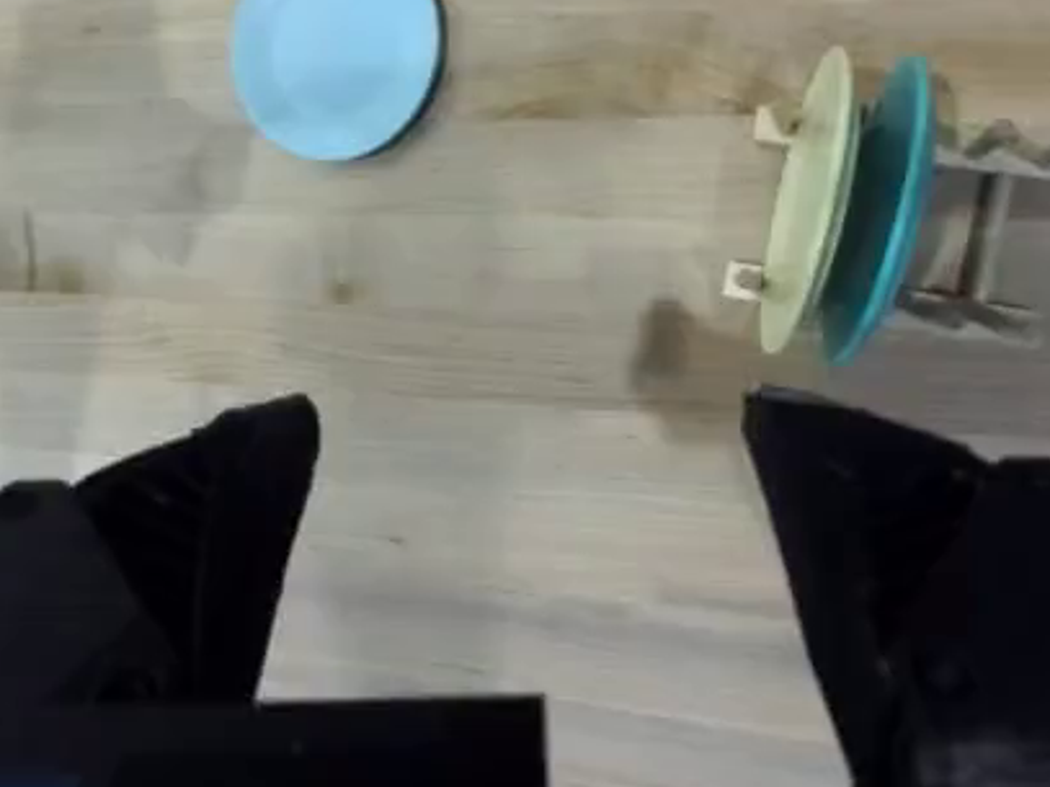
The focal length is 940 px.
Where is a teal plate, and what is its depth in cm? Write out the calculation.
Pixel: (888, 210)
Opposite edges: (849, 356), (923, 61)
Size in the image = sqrt((923 - 849)^2 + (356 - 61)^2) = 304 px
Actual size ≈ 9.9 cm
Depth = focal length * actual size / size in the image = 940 * 9.9 / 304 = 30.6 cm
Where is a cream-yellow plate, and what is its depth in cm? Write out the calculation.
Pixel: (816, 199)
Opposite edges: (771, 351), (848, 56)
Size in the image = sqrt((848 - 771)^2 + (351 - 56)^2) = 305 px
Actual size ≈ 10.4 cm
Depth = focal length * actual size / size in the image = 940 * 10.4 / 305 = 32.1 cm
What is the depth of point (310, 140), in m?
0.475
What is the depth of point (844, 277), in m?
0.329
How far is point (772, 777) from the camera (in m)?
0.434
